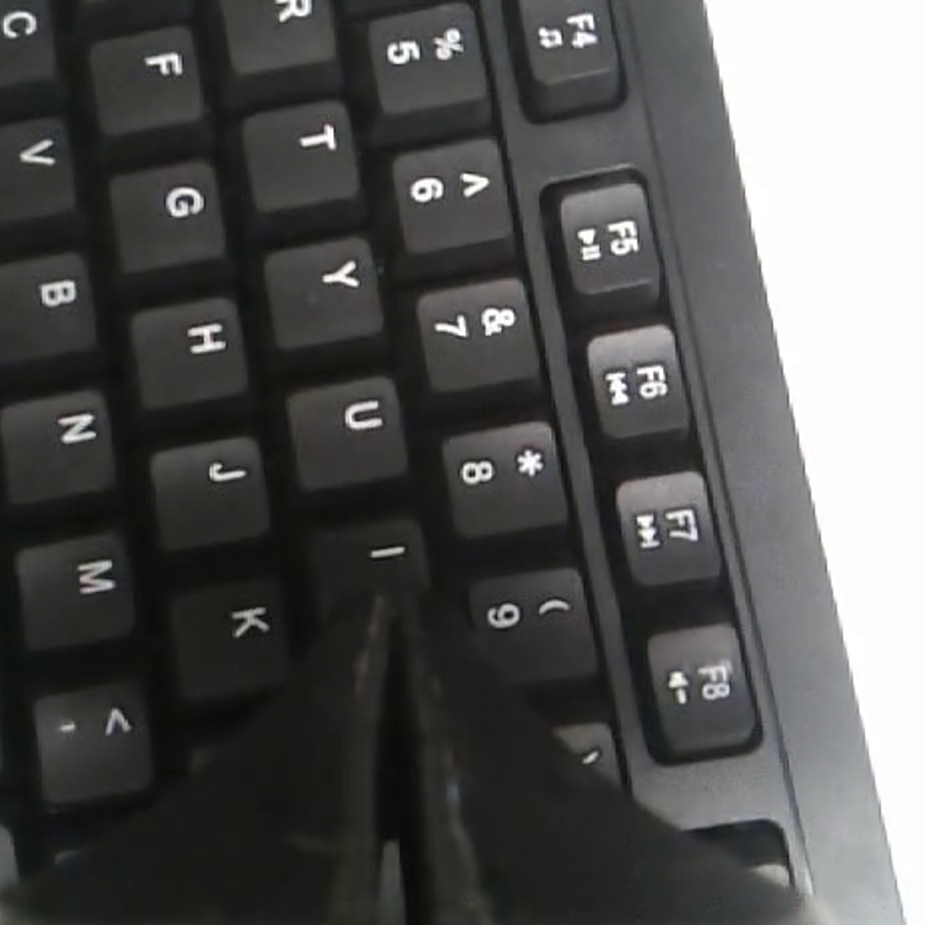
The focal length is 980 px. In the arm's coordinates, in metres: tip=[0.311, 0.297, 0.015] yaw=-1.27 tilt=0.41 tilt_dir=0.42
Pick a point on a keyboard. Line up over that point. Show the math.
Keyboard: at (252, 310)
Spot straight below the gripper: (395, 706)
Offset right in the picture: about -0.020 m
Offset up in the picture: about 0.050 m
Picture right, in the arm's axes = (cos(yaw), sin(yaw)) = (cos(-1.27), sin(-1.27)) = (0.296, -0.955)
Picture up, in the arm's axes = (-sin(yaw), cos(yaw)) = (0.955, 0.296)
Move = offset right * picture right + offset up * picture up = -0.020 * (0.296, -0.955) + 0.050 * (0.955, 0.296) = (0.042, 0.034) m
Goal = tip + move = (0.311, 0.297) + (0.042, 0.034) = (0.353, 0.331) m
Length of the move = sqrt(0.042^2 + 0.034^2) = 0.054 m
Lined up already (within 0.02 m)? 0.054 >= 0.02, so no
